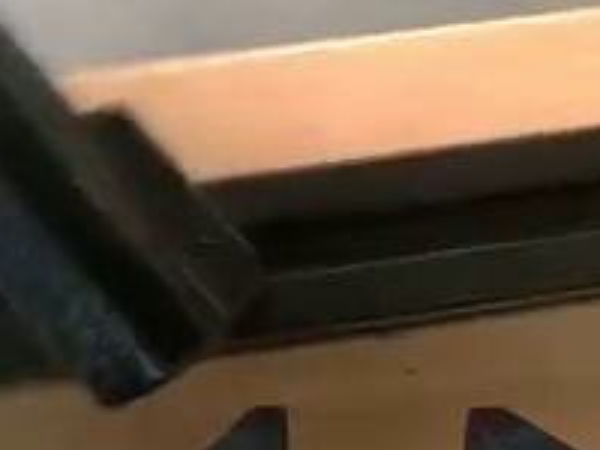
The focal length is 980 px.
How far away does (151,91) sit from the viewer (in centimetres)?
12.0

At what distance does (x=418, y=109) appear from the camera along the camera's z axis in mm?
120

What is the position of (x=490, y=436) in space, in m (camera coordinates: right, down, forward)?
(0.019, 0.021, 0.095)

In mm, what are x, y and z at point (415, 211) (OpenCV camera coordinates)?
(15, -2, 124)

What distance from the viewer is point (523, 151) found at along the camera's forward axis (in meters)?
0.120

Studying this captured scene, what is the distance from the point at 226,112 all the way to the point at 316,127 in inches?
0.44

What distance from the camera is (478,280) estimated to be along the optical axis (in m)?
0.125

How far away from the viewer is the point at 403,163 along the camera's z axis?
0.119 meters

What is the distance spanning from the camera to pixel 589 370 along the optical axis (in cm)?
13.4

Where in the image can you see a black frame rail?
(40, 187)

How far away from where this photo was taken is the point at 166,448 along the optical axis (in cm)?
13.1

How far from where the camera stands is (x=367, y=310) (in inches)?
4.89

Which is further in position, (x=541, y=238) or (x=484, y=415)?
(x=541, y=238)

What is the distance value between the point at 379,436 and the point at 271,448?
4.3 cm

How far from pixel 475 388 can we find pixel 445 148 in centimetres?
3.6

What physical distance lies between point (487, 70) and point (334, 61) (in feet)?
0.062
